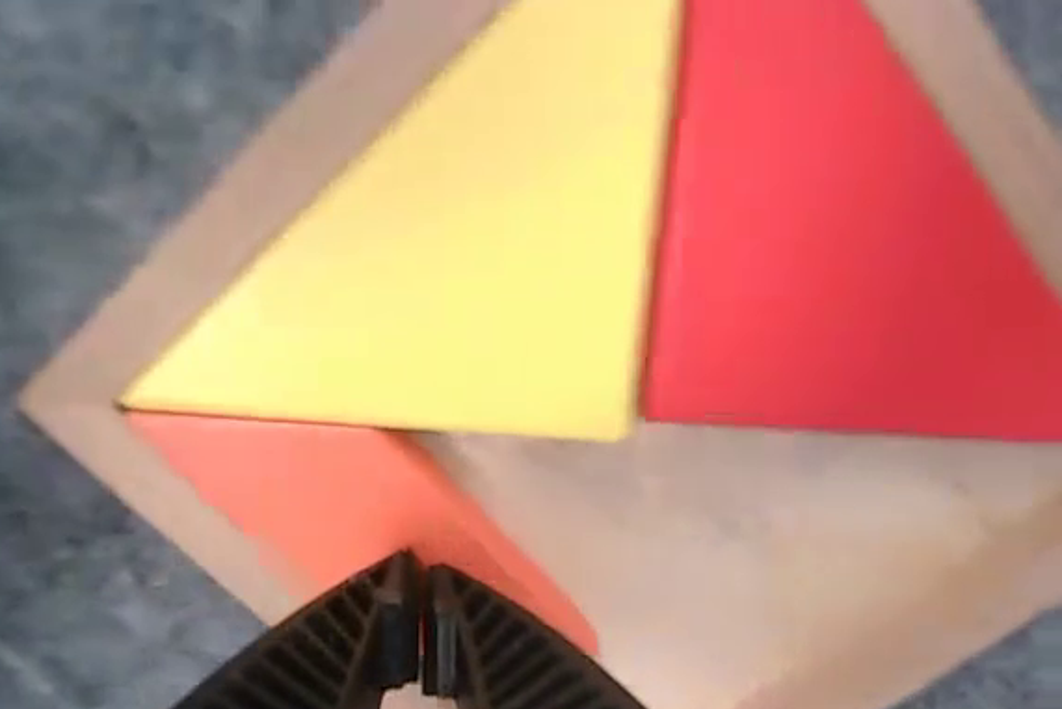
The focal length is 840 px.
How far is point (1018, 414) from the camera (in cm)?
11.5
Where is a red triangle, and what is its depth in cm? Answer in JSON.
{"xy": [849, 287], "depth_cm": 11.0}
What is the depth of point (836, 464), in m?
0.125
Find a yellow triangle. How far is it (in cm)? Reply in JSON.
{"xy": [460, 287], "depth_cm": 11.1}
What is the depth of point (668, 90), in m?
0.103
